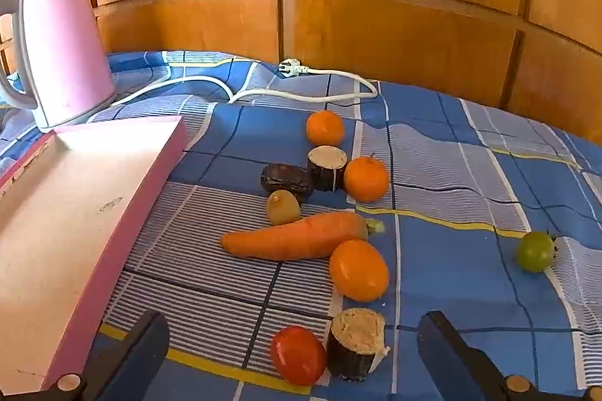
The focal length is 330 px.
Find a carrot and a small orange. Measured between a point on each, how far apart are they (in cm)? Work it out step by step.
Carrot: pixel (312, 236), depth ≈ 20.8 cm
Small orange: pixel (357, 268), depth ≈ 18.6 cm
Offset in the image plane ≈ 3.0 cm
Depth offset = 20.8 - 18.6 = 2.2 cm
Total distance = sqrt(offset in the image plane^2 + depth offset^2) = sqrt(3.0^2 + 2.2^2) = 3.7 cm
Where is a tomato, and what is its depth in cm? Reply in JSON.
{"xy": [297, 353], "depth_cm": 14.6}
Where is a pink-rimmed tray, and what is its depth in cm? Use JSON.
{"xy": [61, 222], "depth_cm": 23.4}
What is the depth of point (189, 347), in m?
0.17
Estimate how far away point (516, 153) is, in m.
0.34
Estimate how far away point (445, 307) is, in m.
0.19
